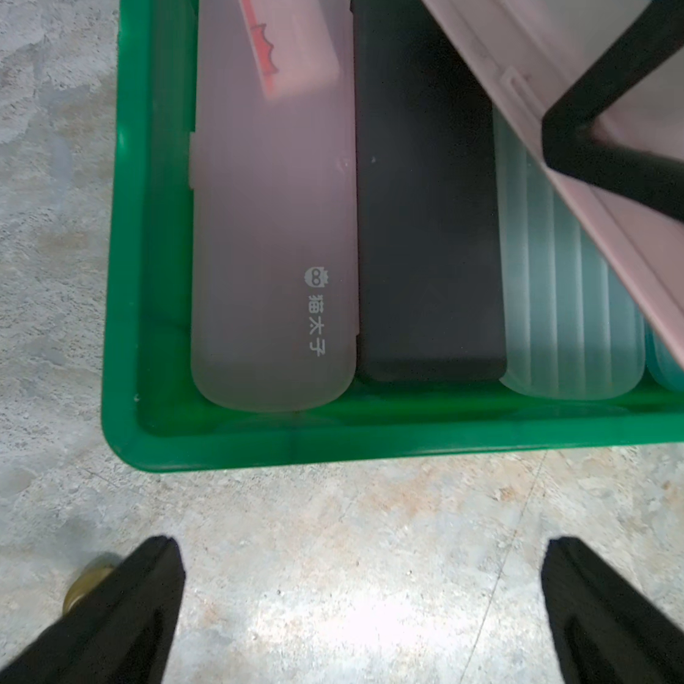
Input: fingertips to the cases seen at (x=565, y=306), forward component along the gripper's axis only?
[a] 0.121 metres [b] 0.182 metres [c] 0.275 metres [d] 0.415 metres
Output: [a]
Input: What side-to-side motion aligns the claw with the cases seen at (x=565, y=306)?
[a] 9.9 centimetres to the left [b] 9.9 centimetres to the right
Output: [b]
